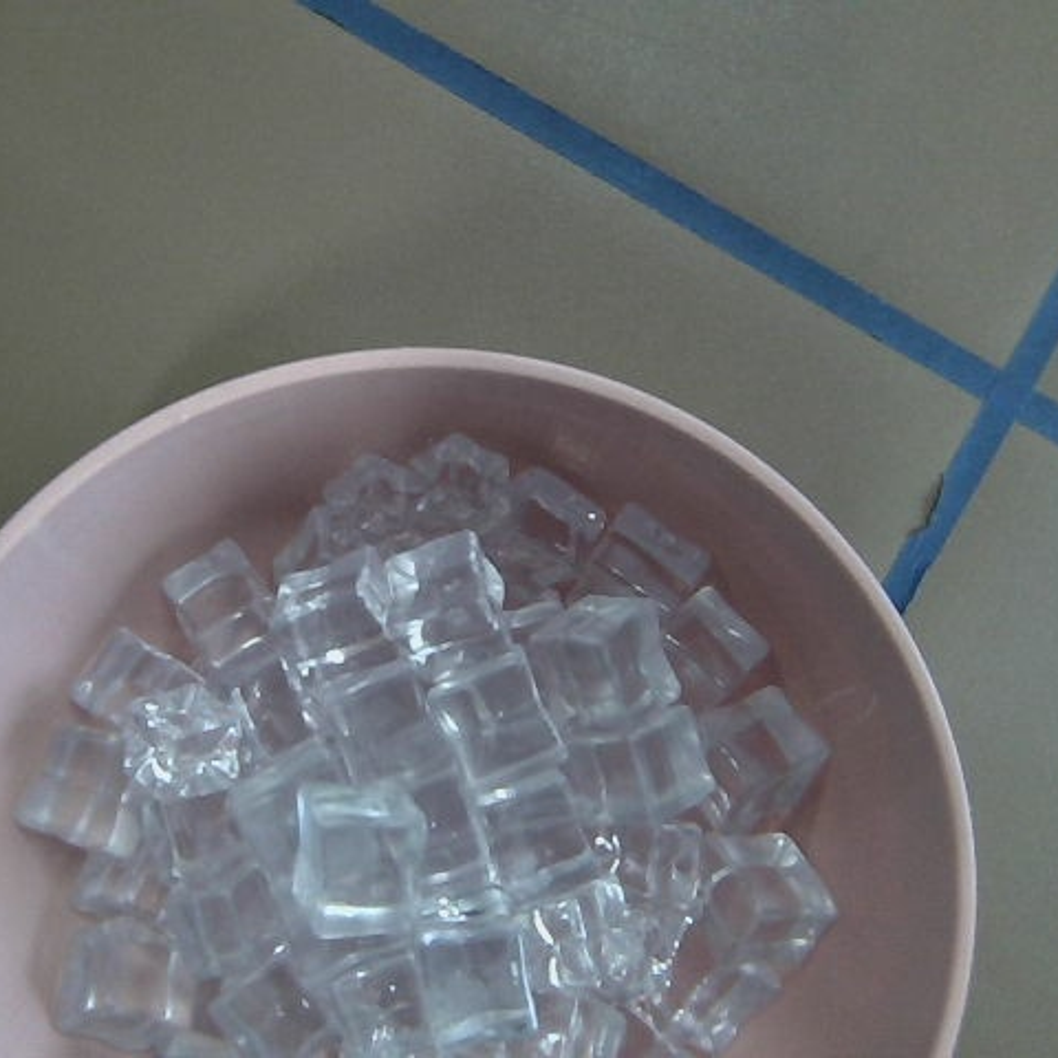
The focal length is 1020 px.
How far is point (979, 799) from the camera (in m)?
0.287
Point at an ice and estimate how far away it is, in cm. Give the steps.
Position in the image: (362, 836)
Endpoints: (359, 790), (359, 935)
Apparent size = 935 - 790 = 145 px
True size ~ 3.2 cm
Distance = focal length * true size / apparent size = 1020 * 3.2 / 145 = 22.5 cm
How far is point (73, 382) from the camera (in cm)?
27.2
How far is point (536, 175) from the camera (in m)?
0.276
